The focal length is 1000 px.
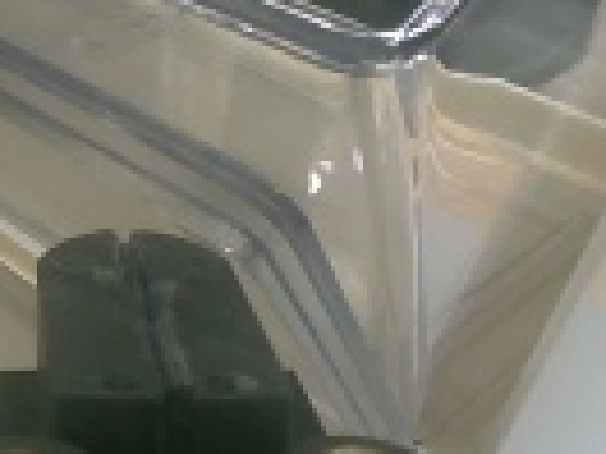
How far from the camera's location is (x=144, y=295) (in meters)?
0.115

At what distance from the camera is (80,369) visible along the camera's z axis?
90mm

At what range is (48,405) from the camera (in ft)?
0.283

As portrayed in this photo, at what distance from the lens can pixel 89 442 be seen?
0.085m

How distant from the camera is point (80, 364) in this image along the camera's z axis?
9.1 cm
